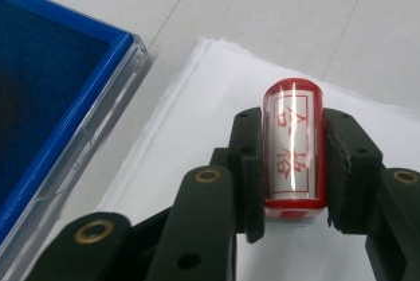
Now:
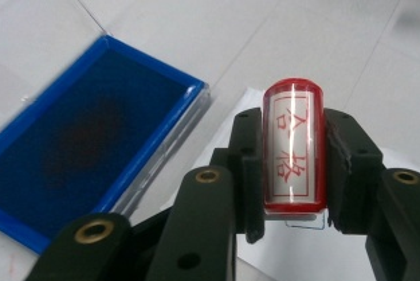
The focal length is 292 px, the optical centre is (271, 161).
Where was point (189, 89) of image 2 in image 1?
[117, 47]
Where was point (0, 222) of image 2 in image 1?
out of view
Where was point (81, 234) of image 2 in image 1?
on the gripper
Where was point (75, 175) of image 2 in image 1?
out of view
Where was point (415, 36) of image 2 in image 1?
out of view
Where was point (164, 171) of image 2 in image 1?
[93, 163]
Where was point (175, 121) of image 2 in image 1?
[95, 94]
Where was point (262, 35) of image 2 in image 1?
out of view
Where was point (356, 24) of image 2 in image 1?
out of view
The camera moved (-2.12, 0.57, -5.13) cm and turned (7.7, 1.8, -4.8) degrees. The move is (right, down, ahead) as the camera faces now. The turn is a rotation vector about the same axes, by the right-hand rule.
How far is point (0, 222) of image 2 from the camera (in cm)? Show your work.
Match in image 1: out of view, so can't triangulate
Estimated depth ≈ 15.3 cm
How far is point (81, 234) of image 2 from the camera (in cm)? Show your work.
Match in image 1: it moves with the camera, so can't triangulate
Estimated depth ≈ 6.1 cm
